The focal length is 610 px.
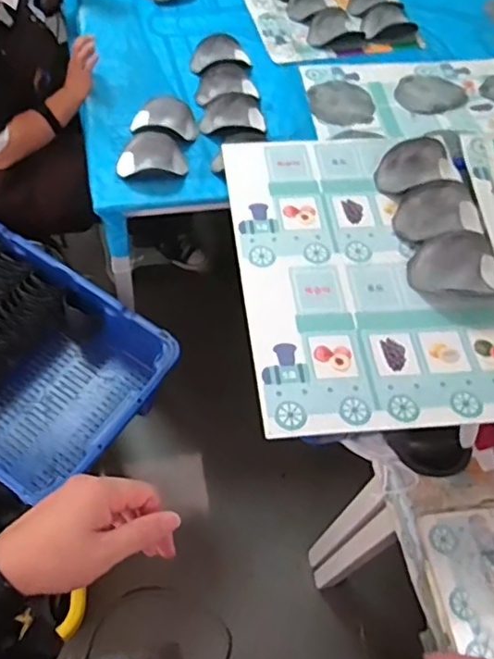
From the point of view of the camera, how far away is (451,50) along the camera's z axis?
1566mm

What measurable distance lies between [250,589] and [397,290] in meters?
0.969

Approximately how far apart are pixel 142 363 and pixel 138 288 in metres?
0.668

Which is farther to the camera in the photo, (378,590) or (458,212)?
(378,590)

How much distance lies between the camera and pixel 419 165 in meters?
1.066

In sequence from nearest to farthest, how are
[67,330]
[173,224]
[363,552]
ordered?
[363,552] < [67,330] < [173,224]

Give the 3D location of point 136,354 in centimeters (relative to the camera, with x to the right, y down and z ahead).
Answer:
(-24.5, 5.5, 131.9)

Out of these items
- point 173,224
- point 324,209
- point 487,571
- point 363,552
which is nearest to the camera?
point 487,571

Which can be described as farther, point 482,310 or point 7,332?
point 7,332

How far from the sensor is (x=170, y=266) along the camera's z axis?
189.8 cm

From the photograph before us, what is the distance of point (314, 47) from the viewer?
59.51 inches

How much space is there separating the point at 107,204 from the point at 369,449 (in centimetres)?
66.7

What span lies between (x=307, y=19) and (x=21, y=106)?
746 millimetres

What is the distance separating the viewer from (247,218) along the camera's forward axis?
978 millimetres

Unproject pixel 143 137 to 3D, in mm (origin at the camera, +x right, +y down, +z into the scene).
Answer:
(-219, -403, 1264)

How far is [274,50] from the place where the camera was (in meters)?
1.489

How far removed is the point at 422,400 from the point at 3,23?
1.181 metres

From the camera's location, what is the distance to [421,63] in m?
1.516

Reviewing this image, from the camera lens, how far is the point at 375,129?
1.367 metres

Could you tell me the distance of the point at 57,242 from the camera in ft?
5.456

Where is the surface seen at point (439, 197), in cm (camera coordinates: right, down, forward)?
(30.2, -21.0, 101.3)

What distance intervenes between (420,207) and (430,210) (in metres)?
0.016

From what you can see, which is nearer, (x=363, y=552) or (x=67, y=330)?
(x=363, y=552)
